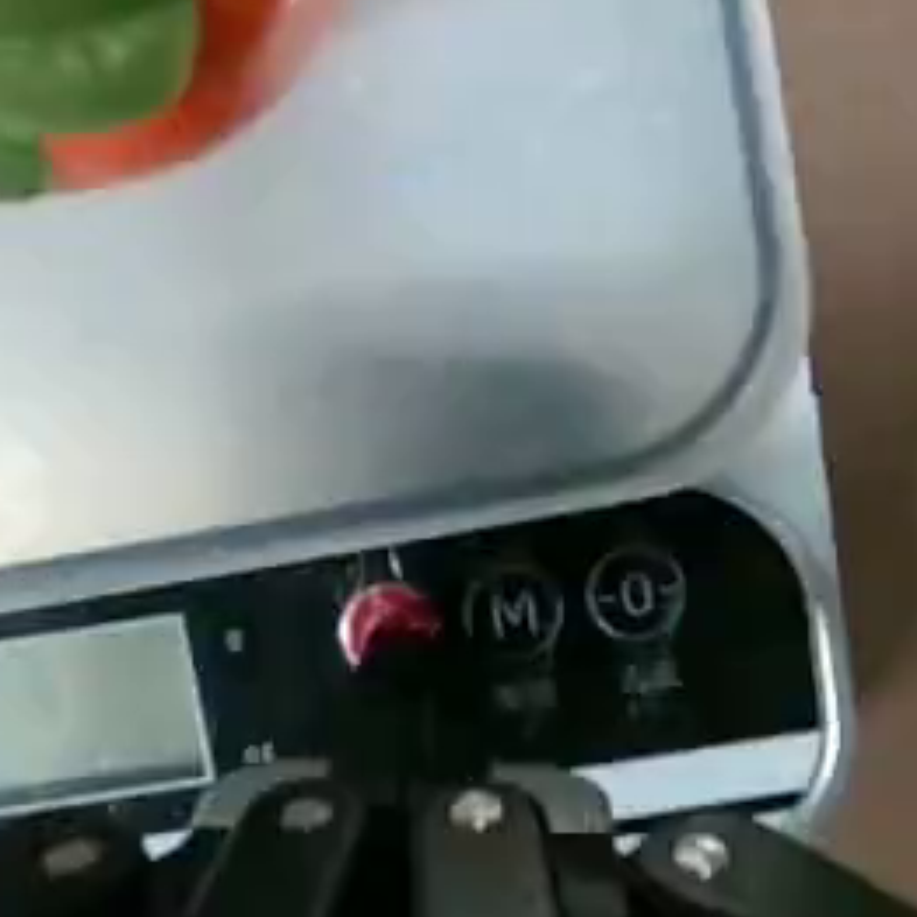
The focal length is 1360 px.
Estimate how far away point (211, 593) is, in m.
0.161
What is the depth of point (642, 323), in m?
0.144
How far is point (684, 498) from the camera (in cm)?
16.2
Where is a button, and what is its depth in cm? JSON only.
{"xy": [635, 586], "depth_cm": 16.2}
